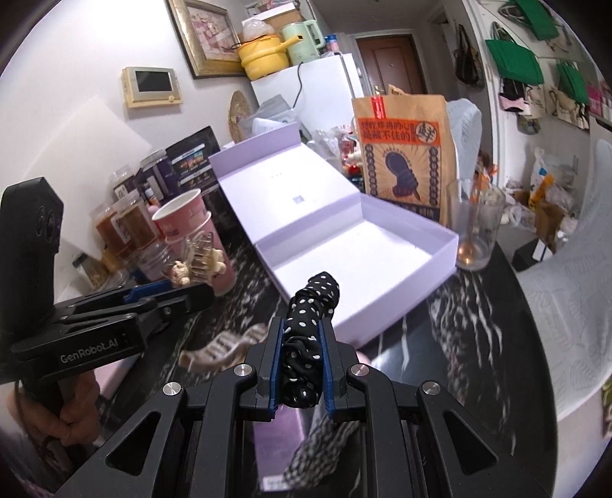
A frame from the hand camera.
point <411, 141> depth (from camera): 30 cm
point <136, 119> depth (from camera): 46 cm
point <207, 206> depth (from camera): 50 cm
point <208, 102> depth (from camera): 75 cm
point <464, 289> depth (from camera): 26 cm
